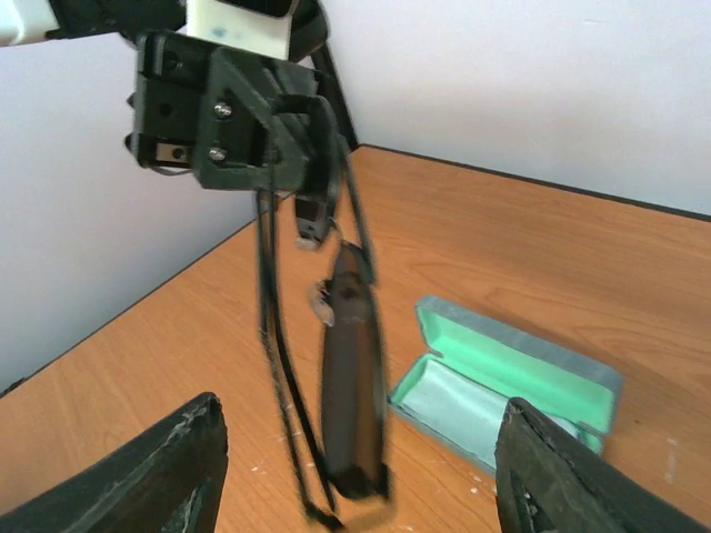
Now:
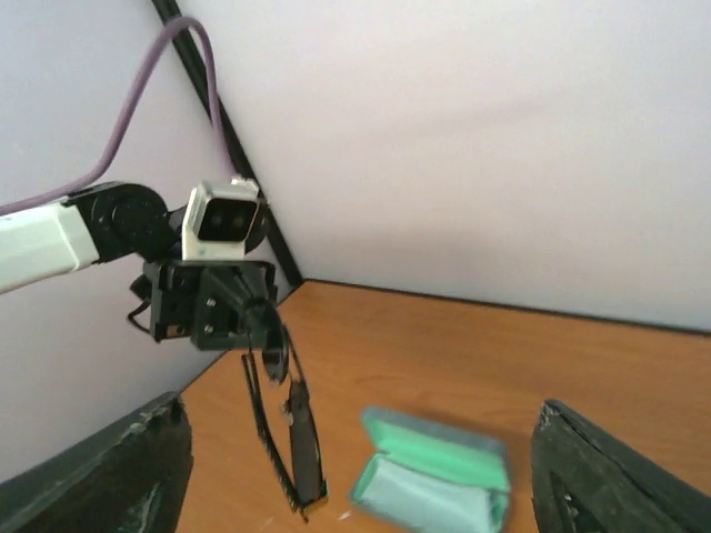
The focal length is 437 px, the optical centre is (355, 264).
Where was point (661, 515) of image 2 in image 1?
on the gripper
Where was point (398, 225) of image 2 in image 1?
[490, 79]
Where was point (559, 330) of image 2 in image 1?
[695, 236]
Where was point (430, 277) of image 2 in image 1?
[518, 153]
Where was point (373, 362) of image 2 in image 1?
[434, 246]
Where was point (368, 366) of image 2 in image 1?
[427, 251]
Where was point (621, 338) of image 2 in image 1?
out of view
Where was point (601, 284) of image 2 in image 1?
out of view
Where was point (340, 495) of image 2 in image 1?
hidden
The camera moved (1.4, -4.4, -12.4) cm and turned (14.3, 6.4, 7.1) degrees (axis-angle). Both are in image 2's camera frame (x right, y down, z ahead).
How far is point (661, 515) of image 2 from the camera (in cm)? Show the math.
Same point in image 1: it moves with the camera, so can't triangulate
Depth by eye ≈ 5.4 cm
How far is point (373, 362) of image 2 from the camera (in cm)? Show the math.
Same point in image 1: (434, 246)
Lens distortion: small
With the camera's turn undone = (434, 246) rotated by (-14.3, -6.4, -7.1) degrees = (389, 349)
Parallax in x = 389 - 373 = 16 px
Pixels from centre = 389 - 355 = 34 px
Depth = (focal length * move right - pixels from centre * move ahead) / parallax = (437 * 1.4 - 34 * (-12.4)) / 16 = (611.8 - (-421.6)) / 16 = 1033.4 / 16 = 64.6 cm
